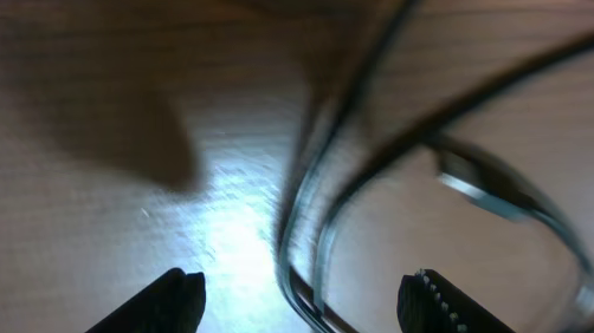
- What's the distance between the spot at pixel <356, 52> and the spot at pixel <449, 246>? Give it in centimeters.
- 8.1 centimeters
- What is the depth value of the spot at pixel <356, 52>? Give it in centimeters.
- 10.6 centimeters
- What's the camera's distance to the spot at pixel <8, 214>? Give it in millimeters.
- 109 millimeters
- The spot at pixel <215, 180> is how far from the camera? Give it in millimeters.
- 115 millimeters
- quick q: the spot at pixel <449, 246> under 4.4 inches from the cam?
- no
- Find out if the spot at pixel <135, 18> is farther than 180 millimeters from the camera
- no
